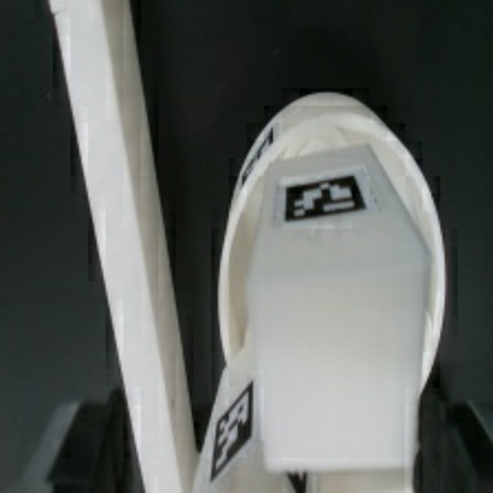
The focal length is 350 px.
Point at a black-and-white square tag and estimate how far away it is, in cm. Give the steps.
Pixel: (342, 194)
Edges: (286, 204), (360, 191)
Size in the image = √((360 − 286)² + (204 − 191)²) = 75 px
True size ≈ 2.2 cm
Distance from the camera = focal length × true size ÷ size in the image = 350 × 2.2 ÷ 75 = 10.3 cm
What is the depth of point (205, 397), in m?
0.212
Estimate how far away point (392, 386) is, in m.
0.081
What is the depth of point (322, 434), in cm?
8.5
